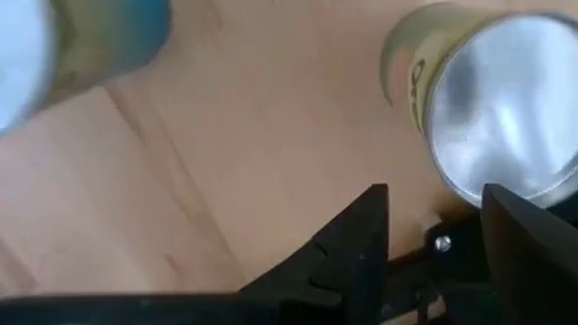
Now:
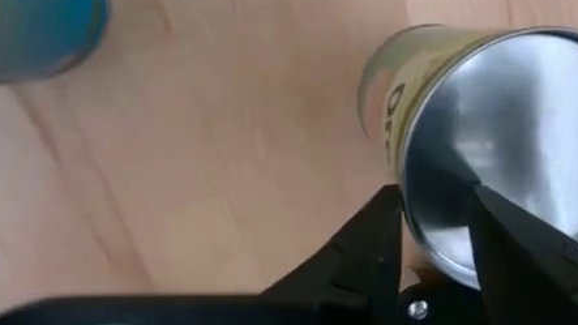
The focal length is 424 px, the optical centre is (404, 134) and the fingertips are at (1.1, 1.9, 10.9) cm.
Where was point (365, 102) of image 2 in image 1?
[390, 70]
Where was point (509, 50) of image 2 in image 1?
[505, 31]
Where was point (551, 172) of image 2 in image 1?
[542, 124]
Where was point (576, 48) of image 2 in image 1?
[557, 26]
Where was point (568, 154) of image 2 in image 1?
[555, 109]
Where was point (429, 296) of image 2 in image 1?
[452, 232]
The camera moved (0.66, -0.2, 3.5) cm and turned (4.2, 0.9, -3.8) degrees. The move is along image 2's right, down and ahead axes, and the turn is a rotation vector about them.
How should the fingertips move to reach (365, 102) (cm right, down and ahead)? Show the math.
Match in image 1: (390, 70)
Lens distortion: small
With the camera's turn undone = (390, 70) rotated by (-4.2, -0.9, 3.8) degrees = (387, 100)
Shift in x = 387 − 365 = 22 px
Pixels from centre = 387 − 404 = -17 px
Depth = (focal length × move right − pixels from centre × move ahead) ÷ shift = (424 × 0.66 − (-17) × 3.5) ÷ 22 = (279.84 − (-59.5)) ÷ 22 = 339.34 ÷ 22 = 15.4 cm
Right of the camera = (x − centre x) × depth ÷ focal length = (365 − 404) × 15.4 ÷ 424 = -1.4 cm
Down from the camera = (y − centre y) × depth ÷ focal length = (102 − 134) × 15.4 ÷ 424 = -1.2 cm
From the fingertips = (right, down, depth) − fingertips = (-1.4, -1.2, 15.4) − (1.1, 1.9, 10.9) = (-2.5, -3.1, 4.5) cm
Between the fingers? no
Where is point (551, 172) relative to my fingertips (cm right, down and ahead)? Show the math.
Match in image 1: (542, 124)
Lens distortion: small
With the camera's turn undone = (542, 124) rotated by (-4.2, -0.9, 3.8) degrees = (534, 164)
Shift in x = 534 − 551 = -17 px
Pixels from centre = 534 − 404 = 130 px
Depth = (focal length × move right − pixels from centre × move ahead) ÷ shift = (424 × 0.66 − 130 × 3.5) ÷ (-17) = (279.84 − 455) ÷ (-17) = -175.16 ÷ (-17) = 10.3 cm
Right of the camera = (x − centre x) × depth ÷ focal length = (551 − 404) × 10.3 ÷ 424 = 3.6 cm
Down from the camera = (y − centre y) × depth ÷ focal length = (172 − 134) × 10.3 ÷ 424 = 0.9 cm
From the fingertips = (right, down, depth) − fingertips = (3.6, 0.9, 10.3) − (1.1, 1.9, 10.9) = (2.5, -1.0, -0.6) cm
Between the fingers? maybe
